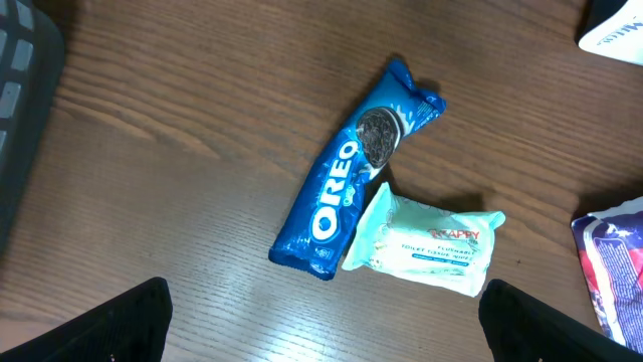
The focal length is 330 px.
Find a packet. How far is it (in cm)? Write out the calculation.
Location: (425, 244)
Edges: (358, 224), (491, 257)
Size in the image = √((491 - 358)² + (257 - 224)²) = 137 px
Real size ≈ 11.2 cm
Depth = focal length × real size / size in the image = 330 × 11.2 / 137 = 27.0 cm
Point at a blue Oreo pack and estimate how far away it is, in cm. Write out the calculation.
Location: (400, 107)
Edges: (292, 267), (414, 84)
Size in the image = √((414 - 292)² + (267 - 84)²) = 220 px
Real size ≈ 18.7 cm
Depth = focal length × real size / size in the image = 330 × 18.7 / 220 = 28.1 cm
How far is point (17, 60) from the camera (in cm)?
22.9
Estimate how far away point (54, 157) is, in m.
0.29
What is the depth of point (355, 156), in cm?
26.5
